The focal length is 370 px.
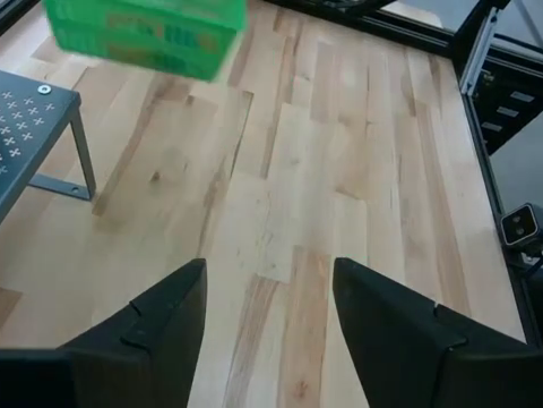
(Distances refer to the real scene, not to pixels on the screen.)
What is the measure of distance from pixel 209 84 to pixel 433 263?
382 mm

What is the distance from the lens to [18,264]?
31.7cm

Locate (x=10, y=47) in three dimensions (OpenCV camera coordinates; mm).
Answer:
(-353, -213, 464)

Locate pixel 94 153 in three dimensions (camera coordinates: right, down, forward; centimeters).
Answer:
(-20.5, -5.8, 40.8)

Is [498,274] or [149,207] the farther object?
[498,274]

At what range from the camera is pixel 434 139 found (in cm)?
59.7

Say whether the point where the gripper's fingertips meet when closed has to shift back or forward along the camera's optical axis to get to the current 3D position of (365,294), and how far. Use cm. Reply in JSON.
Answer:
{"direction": "back", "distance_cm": 2.3}

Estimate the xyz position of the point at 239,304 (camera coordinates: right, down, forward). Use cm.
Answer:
(-3.2, 9.9, 35.9)

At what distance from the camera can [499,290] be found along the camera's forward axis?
0.459m

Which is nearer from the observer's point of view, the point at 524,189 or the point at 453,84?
the point at 453,84

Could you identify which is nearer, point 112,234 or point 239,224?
point 112,234

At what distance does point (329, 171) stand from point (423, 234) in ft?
0.462

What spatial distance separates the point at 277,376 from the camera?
33.1 centimetres

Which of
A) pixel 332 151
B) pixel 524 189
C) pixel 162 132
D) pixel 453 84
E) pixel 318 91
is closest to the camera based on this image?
pixel 162 132

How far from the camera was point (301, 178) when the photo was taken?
0.474m

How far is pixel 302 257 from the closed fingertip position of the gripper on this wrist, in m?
0.303

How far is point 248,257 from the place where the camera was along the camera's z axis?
0.390 metres

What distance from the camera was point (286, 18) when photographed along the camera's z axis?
2.259 feet

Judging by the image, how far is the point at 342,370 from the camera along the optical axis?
0.352 m

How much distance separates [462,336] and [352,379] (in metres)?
0.321

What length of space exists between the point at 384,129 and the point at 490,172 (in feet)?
0.573

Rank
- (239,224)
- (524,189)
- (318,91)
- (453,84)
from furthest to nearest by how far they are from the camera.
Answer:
(524,189) → (453,84) → (318,91) → (239,224)

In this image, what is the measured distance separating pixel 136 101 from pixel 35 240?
22.5 centimetres

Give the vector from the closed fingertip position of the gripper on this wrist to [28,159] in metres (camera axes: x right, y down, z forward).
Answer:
(-0.162, -0.050, 0.119)

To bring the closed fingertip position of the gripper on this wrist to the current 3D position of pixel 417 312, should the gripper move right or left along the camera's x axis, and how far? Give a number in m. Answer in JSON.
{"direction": "right", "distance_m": 0.028}

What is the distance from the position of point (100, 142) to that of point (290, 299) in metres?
0.284

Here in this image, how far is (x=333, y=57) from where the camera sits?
65.6 centimetres
